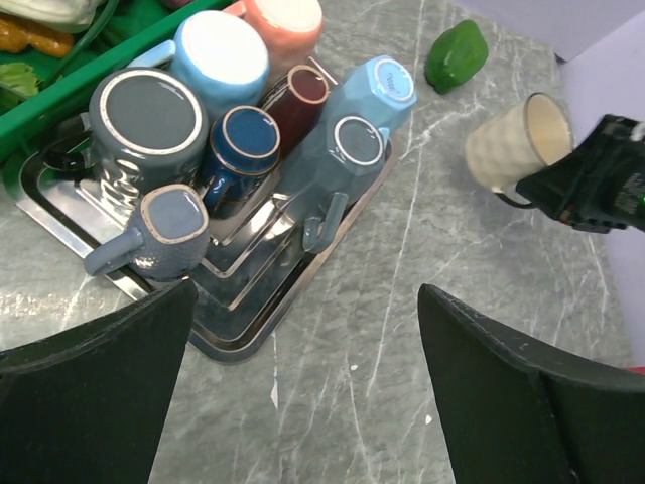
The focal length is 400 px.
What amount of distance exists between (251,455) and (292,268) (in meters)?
0.173

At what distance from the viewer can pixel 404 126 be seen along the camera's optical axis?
532 mm

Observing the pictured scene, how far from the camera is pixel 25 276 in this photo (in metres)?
0.304

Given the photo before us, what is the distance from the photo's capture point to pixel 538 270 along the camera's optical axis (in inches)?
22.58

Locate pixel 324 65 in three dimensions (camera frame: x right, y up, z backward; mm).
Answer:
(4, 226, -496)

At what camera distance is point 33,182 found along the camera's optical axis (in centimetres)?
32.1

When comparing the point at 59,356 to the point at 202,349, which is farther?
the point at 202,349

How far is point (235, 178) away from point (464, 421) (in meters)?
0.287

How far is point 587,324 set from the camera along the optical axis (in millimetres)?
590

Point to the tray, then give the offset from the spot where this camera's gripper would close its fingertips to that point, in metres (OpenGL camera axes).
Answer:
(243, 338), offset (-0.065, -0.068, -0.210)

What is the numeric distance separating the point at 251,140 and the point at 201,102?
0.160 ft

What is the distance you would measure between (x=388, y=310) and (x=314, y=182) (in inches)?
6.98

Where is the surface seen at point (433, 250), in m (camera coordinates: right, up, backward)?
(0.141, -0.007, -0.494)

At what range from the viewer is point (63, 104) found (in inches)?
11.83

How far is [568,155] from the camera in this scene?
0.370 meters

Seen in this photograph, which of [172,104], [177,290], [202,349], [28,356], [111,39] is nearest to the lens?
[28,356]

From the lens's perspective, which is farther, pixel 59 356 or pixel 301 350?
pixel 301 350

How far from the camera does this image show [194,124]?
0.303 meters

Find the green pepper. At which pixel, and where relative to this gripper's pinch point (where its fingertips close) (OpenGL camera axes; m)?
[456, 55], offset (0.191, 0.276, -0.387)
